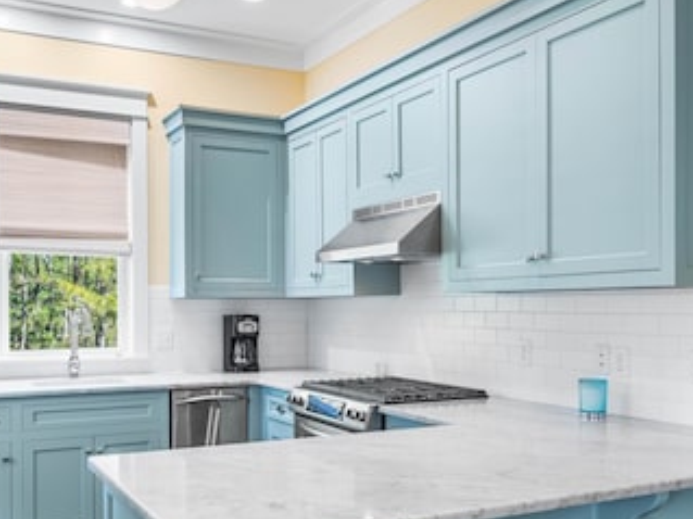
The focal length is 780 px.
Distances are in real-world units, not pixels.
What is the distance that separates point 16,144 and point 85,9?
0.89 meters

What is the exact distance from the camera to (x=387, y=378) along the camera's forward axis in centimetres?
413

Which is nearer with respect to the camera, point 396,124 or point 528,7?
point 528,7

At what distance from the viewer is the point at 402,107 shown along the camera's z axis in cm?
373

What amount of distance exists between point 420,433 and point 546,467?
56 cm

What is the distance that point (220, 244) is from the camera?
4.60m

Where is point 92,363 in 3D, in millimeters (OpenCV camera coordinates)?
(-1522, 624, 4507)

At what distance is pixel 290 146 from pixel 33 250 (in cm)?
164

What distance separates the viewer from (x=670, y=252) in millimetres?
2454

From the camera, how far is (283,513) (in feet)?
5.20

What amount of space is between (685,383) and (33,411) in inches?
115

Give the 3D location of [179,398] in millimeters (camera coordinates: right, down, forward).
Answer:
(-914, 758, 4130)

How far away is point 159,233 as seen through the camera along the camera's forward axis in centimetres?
480

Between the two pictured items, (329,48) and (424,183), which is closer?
(424,183)

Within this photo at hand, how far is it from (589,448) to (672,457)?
23cm

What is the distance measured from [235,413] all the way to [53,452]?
3.32 feet

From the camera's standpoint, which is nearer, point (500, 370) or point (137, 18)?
point (500, 370)

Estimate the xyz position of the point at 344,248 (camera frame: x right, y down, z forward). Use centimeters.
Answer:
(-2, -5, 387)

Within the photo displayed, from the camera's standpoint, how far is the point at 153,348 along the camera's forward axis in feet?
15.5

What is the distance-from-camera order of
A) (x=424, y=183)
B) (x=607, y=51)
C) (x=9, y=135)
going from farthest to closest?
1. (x=9, y=135)
2. (x=424, y=183)
3. (x=607, y=51)

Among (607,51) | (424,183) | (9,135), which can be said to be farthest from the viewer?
(9,135)

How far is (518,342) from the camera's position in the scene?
353 centimetres

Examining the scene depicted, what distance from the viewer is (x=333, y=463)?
2.08 metres
